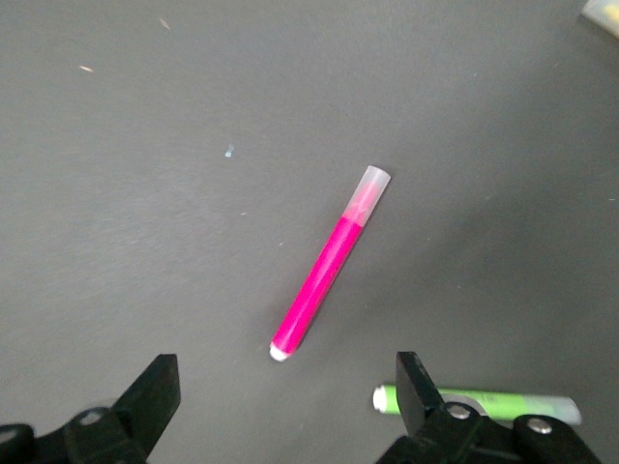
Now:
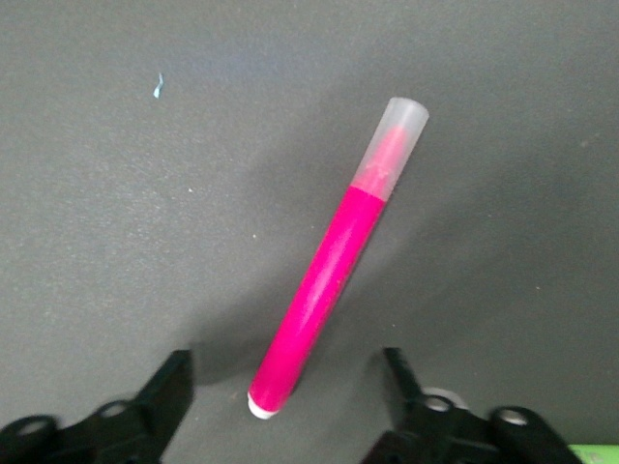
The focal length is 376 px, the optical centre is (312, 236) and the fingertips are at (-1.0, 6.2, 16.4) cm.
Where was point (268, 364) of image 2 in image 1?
[285, 326]
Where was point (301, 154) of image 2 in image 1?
[313, 195]
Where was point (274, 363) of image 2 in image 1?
[288, 326]
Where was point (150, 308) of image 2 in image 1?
[211, 286]
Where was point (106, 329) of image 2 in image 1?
[181, 299]
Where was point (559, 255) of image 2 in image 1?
[472, 267]
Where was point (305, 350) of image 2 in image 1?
[309, 317]
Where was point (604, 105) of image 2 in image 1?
[499, 175]
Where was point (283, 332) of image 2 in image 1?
[295, 305]
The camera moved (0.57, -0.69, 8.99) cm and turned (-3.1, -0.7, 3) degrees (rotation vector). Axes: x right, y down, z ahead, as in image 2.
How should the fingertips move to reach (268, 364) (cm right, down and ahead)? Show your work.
Match in image 1: (285, 326)
Lens distortion: small
Without the rotation = (285, 326) rotated by (3.1, 0.7, -3) degrees = (294, 306)
Disparity in y = 306 - 364 = -58 px
Pixels from centre = 306 - 236 = 70 px
Depth = (focal length · move down - pixels from centre · move ahead) / disparity = (376 · (-0.69) - 70 · 8.99) / (-58) = (-259.44 - 629.3) / (-58) = -888.74 / (-58) = 15.3 cm
Right of the camera = (x - centre x) · depth / focal length = (268 - 312) · 15.3 / 376 = -1.8 cm
Down from the camera = (y - centre y) · depth / focal length = (364 - 236) · 15.3 / 376 = 5.2 cm
From the fingertips = (right, down, depth) - fingertips = (-1.8, 5.2, 15.3) - (-1.0, 6.2, 16.4) = (-0.8, -1.0, -1.1) cm
If I closed now, would that point be between the fingertips? maybe
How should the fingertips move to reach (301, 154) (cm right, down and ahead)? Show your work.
Match in image 1: (313, 195)
Lens distortion: small
Without the rotation = (313, 195) rotated by (3.1, 0.7, -3) degrees = (315, 174)
Disparity in y = 174 - 154 = 20 px
Pixels from centre = 174 - 236 = -62 px
Depth = (focal length · move down - pixels from centre · move ahead) / disparity = (376 · (-0.69) - (-62) · 8.99) / 20 = (-259.44 - (-557.38)) / 20 = 297.94 / 20 = 14.9 cm
Right of the camera = (x - centre x) · depth / focal length = (301 - 312) · 14.9 / 376 = -0.4 cm
Down from the camera = (y - centre y) · depth / focal length = (154 - 236) · 14.9 / 376 = -3.2 cm
From the fingertips = (right, down, depth) - fingertips = (-0.4, -3.2, 14.9) - (-1.0, 6.2, 16.4) = (0.6, -9.4, -1.5) cm
If I closed now, would that point be between the fingertips? no
